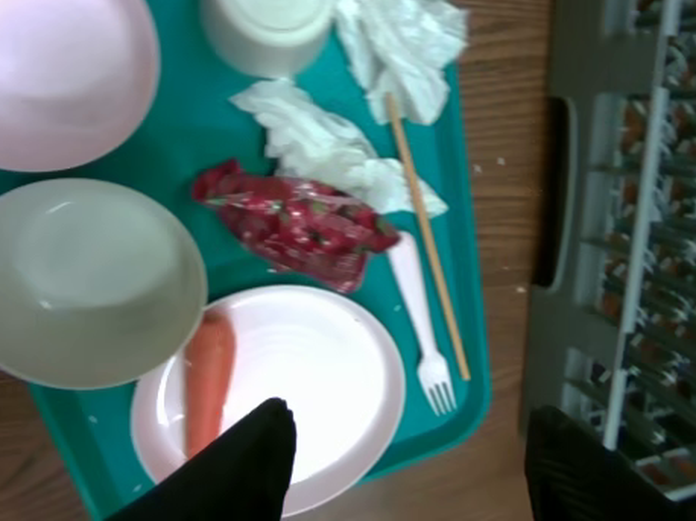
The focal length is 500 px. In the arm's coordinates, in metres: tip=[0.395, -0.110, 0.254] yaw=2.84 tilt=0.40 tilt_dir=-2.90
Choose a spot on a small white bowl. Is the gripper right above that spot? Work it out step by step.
Small white bowl: pixel (78, 283)
Going straight down, the gripper lands at: (288, 219)
Offset right in the picture ≈ -0.122 m
Offset up in the picture ≈ -0.042 m
Picture right, in the arm's axes = (cos(yaw), sin(yaw)) = (cos(2.84), sin(2.84)) = (-0.955, 0.297)
Picture up, in the arm's axes = (-sin(yaw), cos(yaw)) = (-0.297, -0.955)
Move = offset right × picture right + offset up × picture up = -0.122 × (-0.955, 0.297) + (-0.042) × (-0.297, -0.955) = (0.129, 0.004) m
Goal = tip + move = (0.395, -0.110) + (0.129, 0.004) = (0.524, -0.106) m
Distance to move = √(0.129² + 0.004²) = 0.129 m
Lined up (within 0.02 m)? 0.129 ≥ 0.02, so no
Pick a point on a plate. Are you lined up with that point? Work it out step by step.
Plate: pixel (316, 356)
Going straight down, the gripper lands at: (288, 219)
Offset right in the picture ≈ 0.021 m
Offset up in the picture ≈ -0.114 m
Picture right, in the arm's axes = (cos(yaw), sin(yaw)) = (cos(2.84), sin(2.84)) = (-0.955, 0.297)
Picture up, in the arm's axes = (-sin(yaw), cos(yaw)) = (-0.297, -0.955)
Move = offset right × picture right + offset up × picture up = 0.021 × (-0.955, 0.297) + (-0.114) × (-0.297, -0.955) = (0.014, 0.115) m
Goal = tip + move = (0.395, -0.110) + (0.014, 0.115) = (0.409, 0.005) m
Distance to move = √(0.014² + 0.115²) = 0.116 m
Lined up (within 0.02 m)? 0.116 ≥ 0.02, so no
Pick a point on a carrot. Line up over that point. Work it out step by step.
Carrot: pixel (208, 353)
Going straight down, the gripper lands at: (288, 219)
Offset right in the picture ≈ -0.051 m
Offset up in the picture ≈ -0.089 m
Picture right, in the arm's axes = (cos(yaw), sin(yaw)) = (cos(2.84), sin(2.84)) = (-0.955, 0.297)
Picture up, in the arm's axes = (-sin(yaw), cos(yaw)) = (-0.297, -0.955)
Move = offset right × picture right + offset up × picture up = -0.051 × (-0.955, 0.297) + (-0.089) × (-0.297, -0.955) = (0.075, 0.070) m
Goal = tip + move = (0.395, -0.110) + (0.075, 0.070) = (0.470, -0.040) m
Distance to move = √(0.075² + 0.070²) = 0.103 m
Lined up to begin with (within 0.02 m)? 0.103 ≥ 0.02, so no
